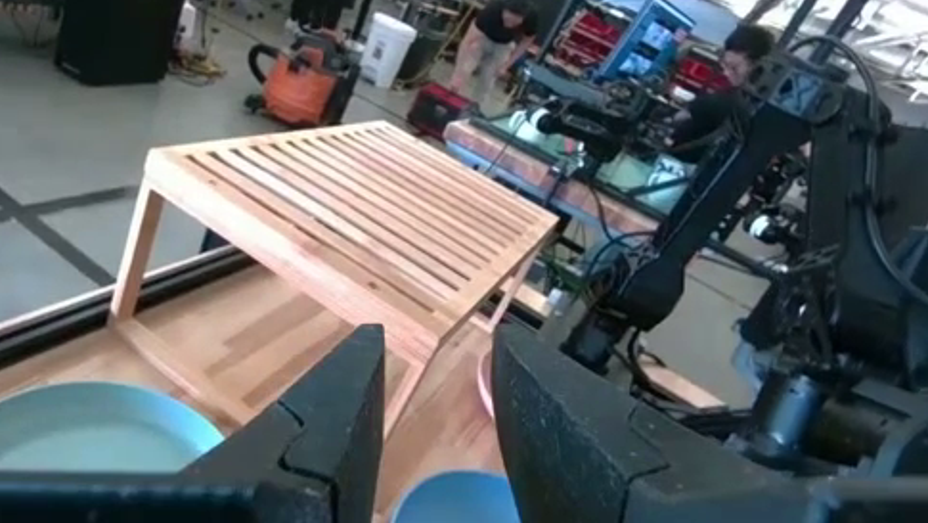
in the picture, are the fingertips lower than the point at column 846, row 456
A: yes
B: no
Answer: B
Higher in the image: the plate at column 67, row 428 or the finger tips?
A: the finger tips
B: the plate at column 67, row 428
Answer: A
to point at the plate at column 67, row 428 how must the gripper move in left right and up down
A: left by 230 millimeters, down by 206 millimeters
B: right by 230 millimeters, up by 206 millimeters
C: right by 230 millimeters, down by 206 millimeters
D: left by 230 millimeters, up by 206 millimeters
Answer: A
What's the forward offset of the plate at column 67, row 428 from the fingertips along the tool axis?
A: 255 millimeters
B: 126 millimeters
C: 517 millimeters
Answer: A
